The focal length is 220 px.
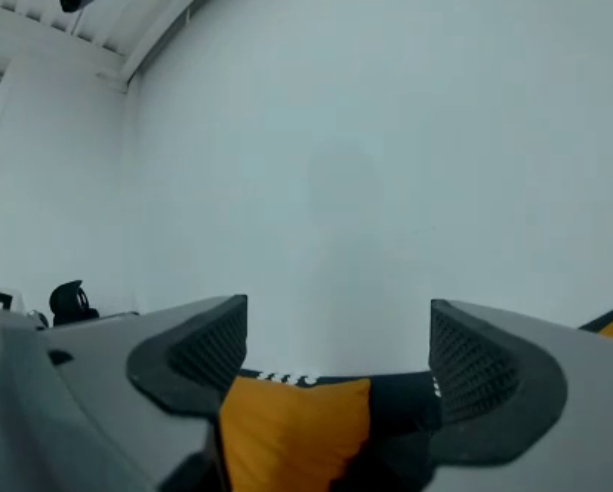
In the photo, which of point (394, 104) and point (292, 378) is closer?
point (394, 104)

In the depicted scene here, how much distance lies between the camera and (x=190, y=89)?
94.4cm

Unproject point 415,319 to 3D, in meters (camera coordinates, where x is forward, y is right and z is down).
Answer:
(0.534, 0.270, 0.197)

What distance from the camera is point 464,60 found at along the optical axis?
362mm

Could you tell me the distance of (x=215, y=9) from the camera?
0.847 m

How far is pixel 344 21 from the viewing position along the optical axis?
1.663ft

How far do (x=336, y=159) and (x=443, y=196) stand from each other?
11.99 inches

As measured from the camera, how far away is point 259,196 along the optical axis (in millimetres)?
743

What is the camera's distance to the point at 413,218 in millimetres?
505

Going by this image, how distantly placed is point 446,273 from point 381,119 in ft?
1.424

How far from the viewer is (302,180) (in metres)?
0.651

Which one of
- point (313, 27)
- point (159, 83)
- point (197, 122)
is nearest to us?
point (313, 27)

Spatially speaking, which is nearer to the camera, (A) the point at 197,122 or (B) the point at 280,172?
(B) the point at 280,172

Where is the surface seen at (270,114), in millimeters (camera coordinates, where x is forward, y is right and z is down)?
(692, -138, -449)

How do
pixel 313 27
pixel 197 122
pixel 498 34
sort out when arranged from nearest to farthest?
pixel 498 34, pixel 313 27, pixel 197 122

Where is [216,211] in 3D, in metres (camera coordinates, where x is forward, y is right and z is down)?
(0.866, -0.358, -0.128)

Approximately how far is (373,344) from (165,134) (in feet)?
4.594

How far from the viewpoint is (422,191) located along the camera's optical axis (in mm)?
484

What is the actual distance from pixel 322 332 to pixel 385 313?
20.9cm

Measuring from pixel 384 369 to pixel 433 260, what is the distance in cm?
33.9

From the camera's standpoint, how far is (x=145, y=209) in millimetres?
1202

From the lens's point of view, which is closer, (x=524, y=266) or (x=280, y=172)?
(x=524, y=266)

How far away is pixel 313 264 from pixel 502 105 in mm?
670
